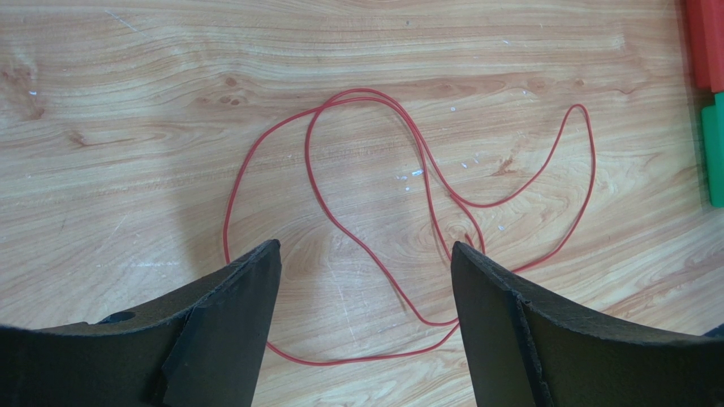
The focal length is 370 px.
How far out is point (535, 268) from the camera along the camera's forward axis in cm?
28.2

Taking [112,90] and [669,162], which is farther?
[669,162]

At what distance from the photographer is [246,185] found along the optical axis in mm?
203

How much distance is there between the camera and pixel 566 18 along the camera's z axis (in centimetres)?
30.2

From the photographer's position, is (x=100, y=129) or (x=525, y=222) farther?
(x=525, y=222)

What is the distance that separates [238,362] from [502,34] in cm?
28.2

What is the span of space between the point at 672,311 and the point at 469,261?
351 millimetres

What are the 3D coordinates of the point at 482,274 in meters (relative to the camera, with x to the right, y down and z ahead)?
(0.034, 0.020, 0.108)

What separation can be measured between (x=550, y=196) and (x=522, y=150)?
0.04 metres

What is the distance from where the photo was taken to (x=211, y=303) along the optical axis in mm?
84

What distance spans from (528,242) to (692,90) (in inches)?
10.42

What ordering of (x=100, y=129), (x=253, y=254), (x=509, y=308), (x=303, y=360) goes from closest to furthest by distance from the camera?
(x=509, y=308)
(x=253, y=254)
(x=100, y=129)
(x=303, y=360)

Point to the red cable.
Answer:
(429, 196)

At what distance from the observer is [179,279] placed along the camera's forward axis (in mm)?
190

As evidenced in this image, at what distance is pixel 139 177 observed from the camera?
7.24 inches

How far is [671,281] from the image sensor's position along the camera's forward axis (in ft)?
1.14

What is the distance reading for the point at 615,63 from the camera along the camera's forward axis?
12.72 inches

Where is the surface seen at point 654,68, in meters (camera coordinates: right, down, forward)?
(0.272, -0.131, 0.344)
